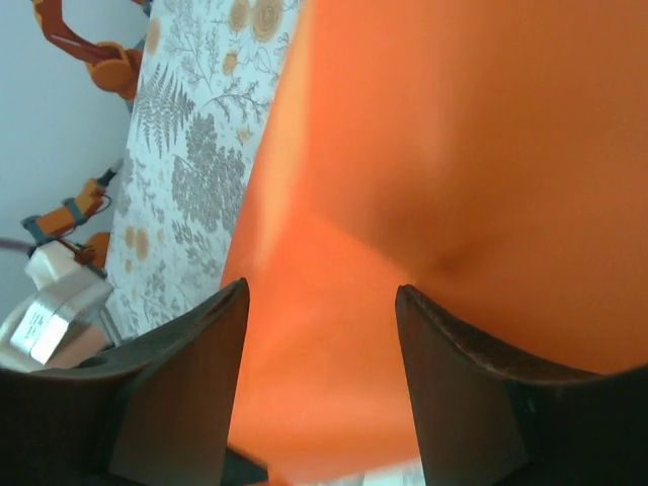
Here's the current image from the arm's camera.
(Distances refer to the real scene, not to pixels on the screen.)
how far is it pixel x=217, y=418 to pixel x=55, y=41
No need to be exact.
They're about 21 inches apart.
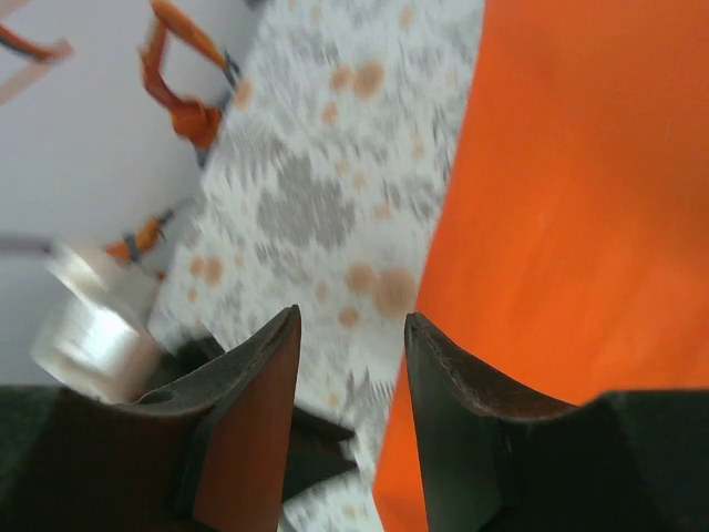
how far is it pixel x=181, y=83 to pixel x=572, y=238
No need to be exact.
They're about 22 inches apart.
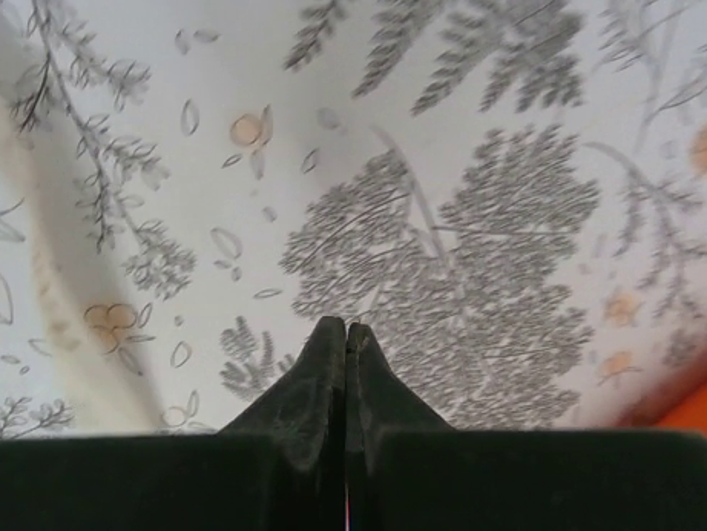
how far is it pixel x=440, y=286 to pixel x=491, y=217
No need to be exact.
They're about 1 inch apart.
